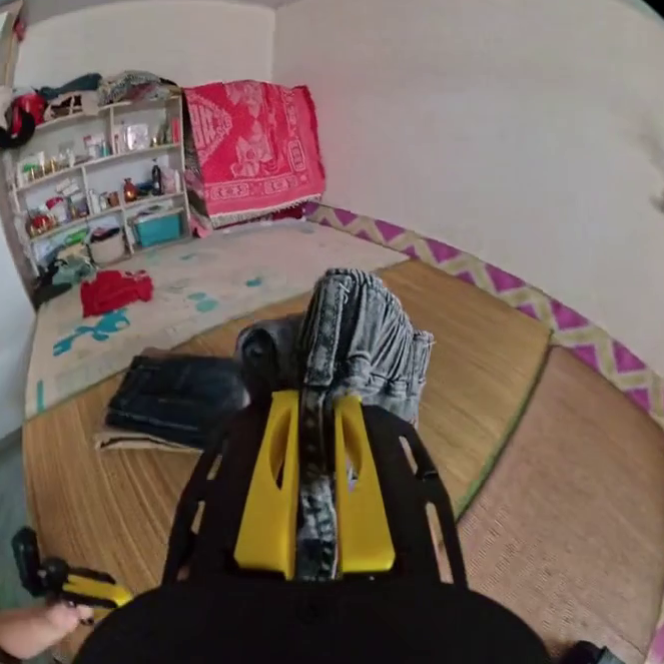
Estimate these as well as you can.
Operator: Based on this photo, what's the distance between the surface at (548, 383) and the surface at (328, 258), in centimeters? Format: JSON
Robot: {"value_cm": 127.8}
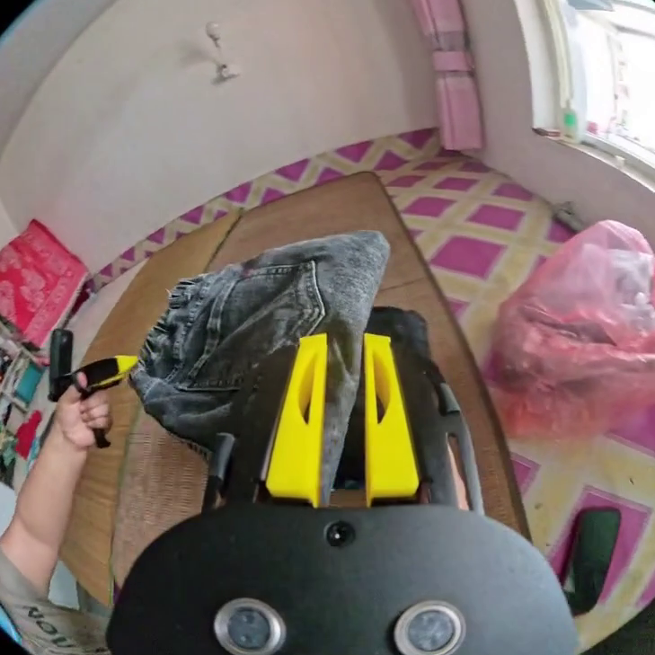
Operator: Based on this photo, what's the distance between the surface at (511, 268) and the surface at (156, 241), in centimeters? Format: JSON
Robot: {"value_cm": 234.2}
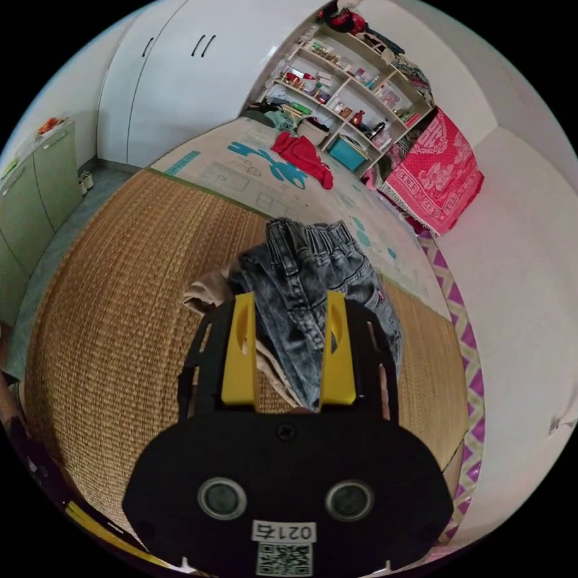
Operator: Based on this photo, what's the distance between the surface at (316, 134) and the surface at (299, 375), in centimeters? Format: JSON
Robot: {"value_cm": 183.8}
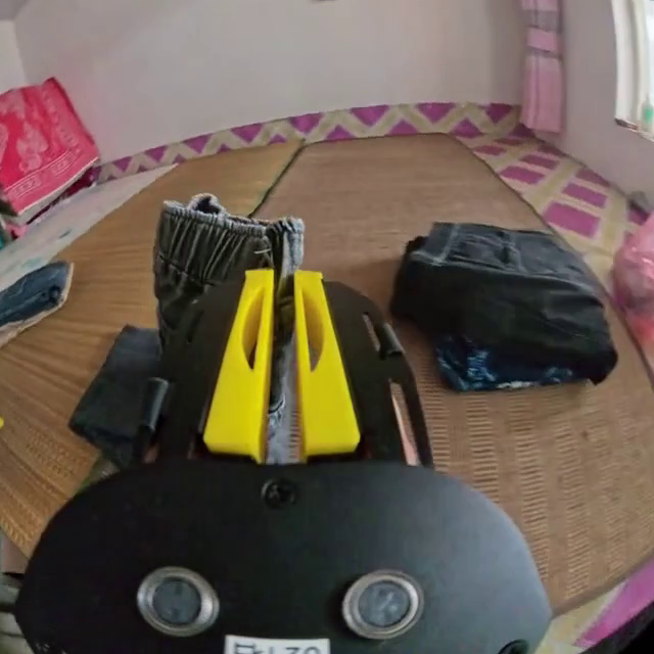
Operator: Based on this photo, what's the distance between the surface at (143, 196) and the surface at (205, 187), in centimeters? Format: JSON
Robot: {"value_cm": 44.6}
